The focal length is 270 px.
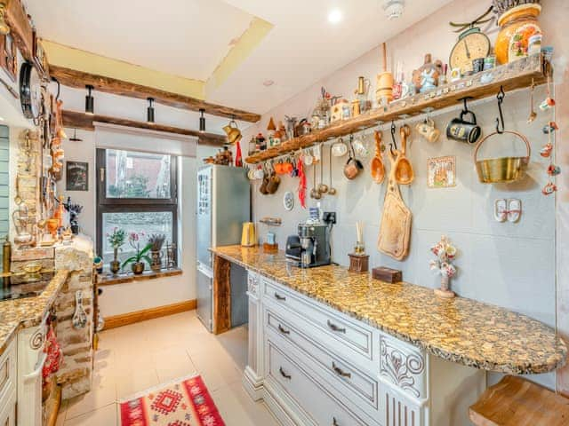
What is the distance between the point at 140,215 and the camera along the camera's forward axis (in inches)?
134

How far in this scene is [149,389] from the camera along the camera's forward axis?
2021 mm

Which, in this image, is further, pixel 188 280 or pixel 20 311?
pixel 188 280

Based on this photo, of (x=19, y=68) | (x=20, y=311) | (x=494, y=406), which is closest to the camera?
(x=494, y=406)

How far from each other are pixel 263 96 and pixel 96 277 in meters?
2.19

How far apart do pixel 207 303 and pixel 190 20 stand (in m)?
2.54

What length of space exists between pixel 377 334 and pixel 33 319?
1.40 meters

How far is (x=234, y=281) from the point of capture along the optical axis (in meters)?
2.92

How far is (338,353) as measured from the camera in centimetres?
126

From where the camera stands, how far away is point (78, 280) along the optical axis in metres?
1.96

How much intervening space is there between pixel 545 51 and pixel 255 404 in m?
2.37

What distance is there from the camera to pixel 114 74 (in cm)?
219

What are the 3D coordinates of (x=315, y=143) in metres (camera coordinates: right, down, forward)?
(0.24, -0.55, 2.17)

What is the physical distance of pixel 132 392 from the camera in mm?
1987

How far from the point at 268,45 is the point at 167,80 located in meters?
1.16

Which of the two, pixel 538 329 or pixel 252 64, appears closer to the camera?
pixel 538 329

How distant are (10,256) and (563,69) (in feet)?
9.74

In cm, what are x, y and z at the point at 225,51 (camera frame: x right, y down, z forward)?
(-46, -125, 212)

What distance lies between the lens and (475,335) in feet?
3.10

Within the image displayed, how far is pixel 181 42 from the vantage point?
1.98 m

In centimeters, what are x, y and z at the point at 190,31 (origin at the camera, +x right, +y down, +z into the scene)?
(-63, -123, 186)

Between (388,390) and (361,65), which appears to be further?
(361,65)

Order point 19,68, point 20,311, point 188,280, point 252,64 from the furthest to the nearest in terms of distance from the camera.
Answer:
point 188,280 > point 252,64 > point 19,68 > point 20,311
